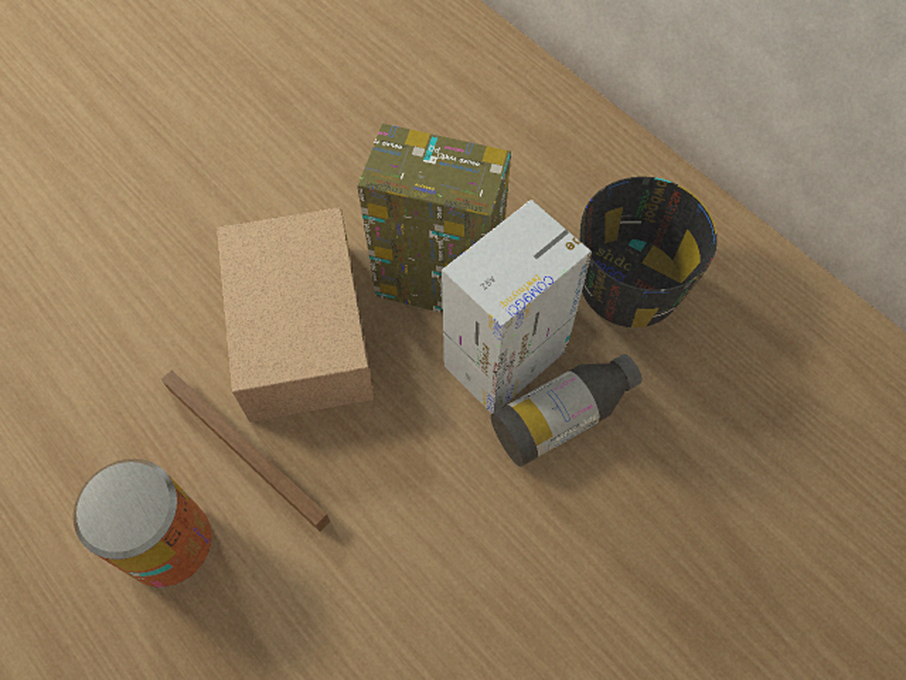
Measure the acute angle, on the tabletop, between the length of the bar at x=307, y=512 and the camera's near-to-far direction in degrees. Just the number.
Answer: 48
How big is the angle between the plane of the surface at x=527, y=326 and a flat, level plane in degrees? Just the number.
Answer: 90
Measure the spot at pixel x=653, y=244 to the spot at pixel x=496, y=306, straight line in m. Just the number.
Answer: 0.282
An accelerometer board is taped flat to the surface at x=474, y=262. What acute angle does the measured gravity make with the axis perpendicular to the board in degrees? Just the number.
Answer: 0
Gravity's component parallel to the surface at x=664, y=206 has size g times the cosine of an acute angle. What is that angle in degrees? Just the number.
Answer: 7
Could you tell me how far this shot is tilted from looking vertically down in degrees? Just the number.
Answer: 26
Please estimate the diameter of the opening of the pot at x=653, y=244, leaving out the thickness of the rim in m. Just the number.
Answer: 0.114
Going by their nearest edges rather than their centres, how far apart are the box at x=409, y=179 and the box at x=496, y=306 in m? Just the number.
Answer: 0.007
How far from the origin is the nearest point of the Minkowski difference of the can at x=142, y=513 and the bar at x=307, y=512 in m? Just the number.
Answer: 0.053
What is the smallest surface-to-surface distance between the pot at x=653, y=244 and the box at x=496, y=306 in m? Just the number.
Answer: 0.038
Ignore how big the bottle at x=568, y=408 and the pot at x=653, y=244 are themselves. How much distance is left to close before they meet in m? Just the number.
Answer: 0.039
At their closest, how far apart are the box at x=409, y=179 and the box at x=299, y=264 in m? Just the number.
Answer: 0.017
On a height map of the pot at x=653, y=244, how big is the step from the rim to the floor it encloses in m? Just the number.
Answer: 0.084
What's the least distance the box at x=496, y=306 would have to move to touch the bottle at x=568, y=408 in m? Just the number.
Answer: 0.007
